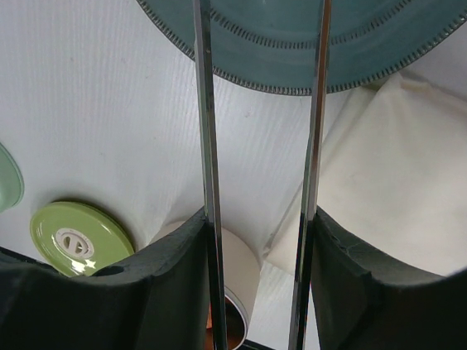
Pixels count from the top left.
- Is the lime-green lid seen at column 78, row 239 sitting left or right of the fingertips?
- Left.
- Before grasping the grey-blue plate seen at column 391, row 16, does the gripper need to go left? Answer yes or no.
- No.
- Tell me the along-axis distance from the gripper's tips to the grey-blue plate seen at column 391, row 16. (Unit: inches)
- About 3.9 in.
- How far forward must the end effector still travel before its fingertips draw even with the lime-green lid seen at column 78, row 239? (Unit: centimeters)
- About 7.3 cm.
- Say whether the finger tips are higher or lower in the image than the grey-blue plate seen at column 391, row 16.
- Lower.
